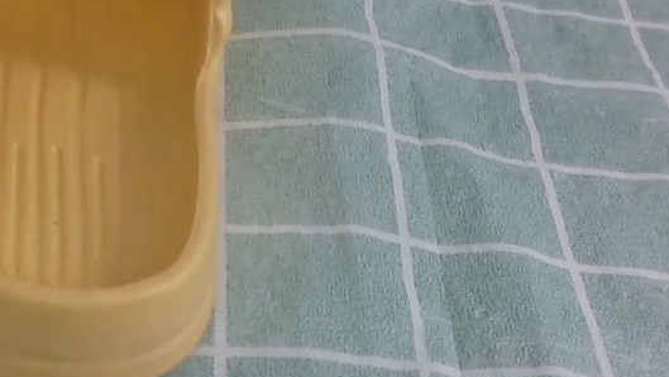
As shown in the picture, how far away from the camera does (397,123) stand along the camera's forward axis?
0.326 m

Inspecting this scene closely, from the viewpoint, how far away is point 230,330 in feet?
0.843

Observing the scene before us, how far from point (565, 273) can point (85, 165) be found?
0.411 feet

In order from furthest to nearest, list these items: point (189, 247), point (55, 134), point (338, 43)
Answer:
1. point (338, 43)
2. point (55, 134)
3. point (189, 247)

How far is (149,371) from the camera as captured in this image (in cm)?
23.1

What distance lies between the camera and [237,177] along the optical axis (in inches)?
11.59

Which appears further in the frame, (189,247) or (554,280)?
(554,280)

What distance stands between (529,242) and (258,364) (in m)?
0.089

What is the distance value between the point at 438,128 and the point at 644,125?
0.224 feet

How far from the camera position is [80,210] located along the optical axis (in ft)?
0.835

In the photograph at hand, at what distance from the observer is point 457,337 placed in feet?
0.893

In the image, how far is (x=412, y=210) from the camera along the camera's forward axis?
300mm

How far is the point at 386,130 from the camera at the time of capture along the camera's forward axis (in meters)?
0.322

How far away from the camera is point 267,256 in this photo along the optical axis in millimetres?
277

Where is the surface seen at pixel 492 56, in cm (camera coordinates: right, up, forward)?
(4.9, 4.1, 36.4)

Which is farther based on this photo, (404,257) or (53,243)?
(404,257)

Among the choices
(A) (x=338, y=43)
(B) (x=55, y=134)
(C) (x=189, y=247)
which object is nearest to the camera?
(C) (x=189, y=247)

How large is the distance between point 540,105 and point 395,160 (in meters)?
0.060

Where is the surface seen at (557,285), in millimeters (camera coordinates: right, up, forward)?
(56, -25, 294)

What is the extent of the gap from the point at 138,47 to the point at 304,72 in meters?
0.051

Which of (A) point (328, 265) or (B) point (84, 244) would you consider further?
(A) point (328, 265)

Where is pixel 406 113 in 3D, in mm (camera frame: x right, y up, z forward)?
(20, 21, 330)

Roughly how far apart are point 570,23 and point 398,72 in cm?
7.6
